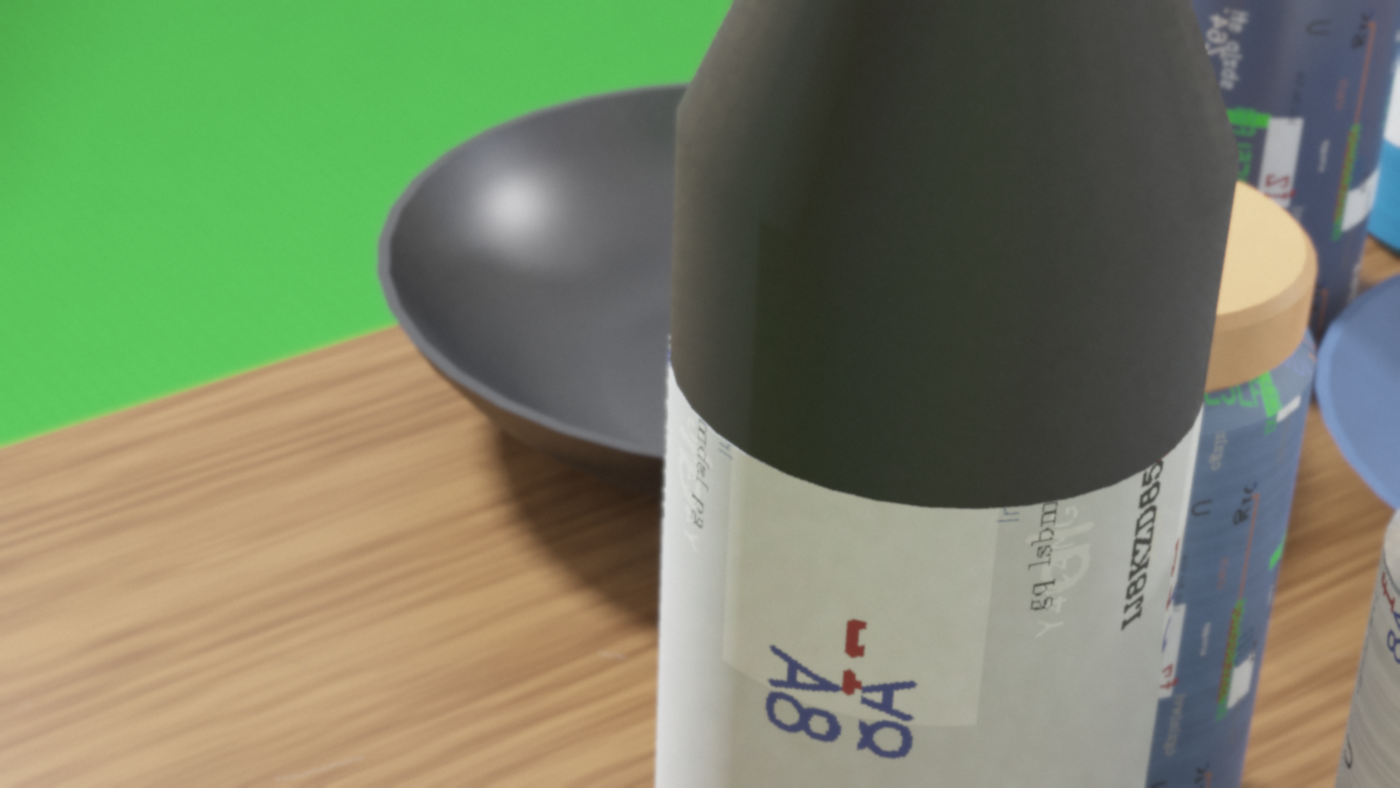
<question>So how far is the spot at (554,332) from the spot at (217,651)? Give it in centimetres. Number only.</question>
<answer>13.8</answer>
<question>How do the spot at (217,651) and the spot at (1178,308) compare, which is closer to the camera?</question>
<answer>spot at (1178,308)</answer>
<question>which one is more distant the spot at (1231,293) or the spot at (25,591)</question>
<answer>spot at (25,591)</answer>
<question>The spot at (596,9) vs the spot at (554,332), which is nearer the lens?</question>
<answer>spot at (554,332)</answer>
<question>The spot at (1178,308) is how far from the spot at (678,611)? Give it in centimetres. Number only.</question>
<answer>8.8</answer>
